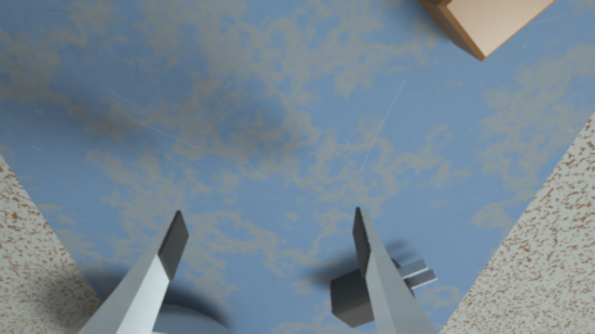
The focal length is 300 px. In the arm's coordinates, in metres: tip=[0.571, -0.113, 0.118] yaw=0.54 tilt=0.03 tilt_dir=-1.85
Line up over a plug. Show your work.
Plug: pixel (357, 297)
Where the gripper would land: (276, 163)
Offset right in the picture ≈ 0.045 m
Offset up in the picture ≈ -0.083 m
Picture right, in the arm's axes = (cos(yaw), sin(yaw)) = (cos(0.54), sin(0.54)) = (0.858, 0.514)
Picture up, in the arm's axes = (-sin(yaw), cos(yaw)) = (-0.514, 0.858)
Move = offset right · picture right + offset up · picture up = 0.045 · (0.858, 0.514) + (-0.083) · (-0.514, 0.858) = (0.081, -0.048) m
New position = tip + move = (0.571, -0.113) + (0.081, -0.048) = (0.652, -0.161) m
Distance to move = √(0.081² + (-0.048)²) = 0.094 m
Lined up to begin with (within 0.02 m)? 0.094 ≥ 0.02, so no
